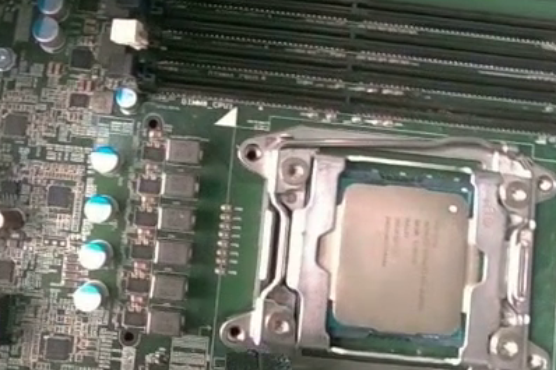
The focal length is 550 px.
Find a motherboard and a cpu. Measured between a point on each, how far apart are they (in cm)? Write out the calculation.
Motherboard: at (45, 173), depth: about 17.7 cm
Cpu: at (400, 260), depth: about 16.9 cm
Offset across the image: about 11.4 cm
Depth offset = 17.7 - 16.9 = 0.8 cm
Straight-line distance = sqrt(offset across the image^2 + depth offset^2) = sqrt(11.4^2 + 0.8^2) = 11.4 cm
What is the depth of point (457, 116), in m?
0.180
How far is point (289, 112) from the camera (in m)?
0.180
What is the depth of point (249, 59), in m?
0.179
